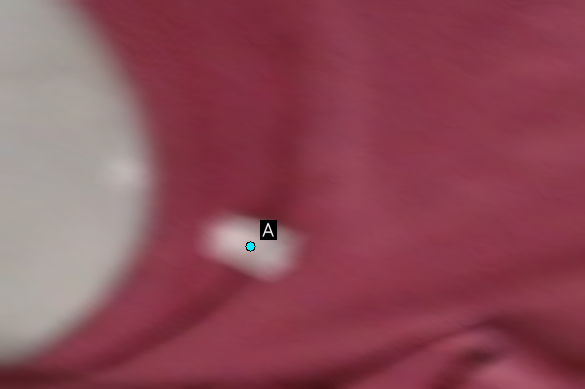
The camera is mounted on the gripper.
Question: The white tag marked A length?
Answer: Probably 2.5 cm.

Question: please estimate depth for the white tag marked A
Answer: The depth is 20.4 cm.

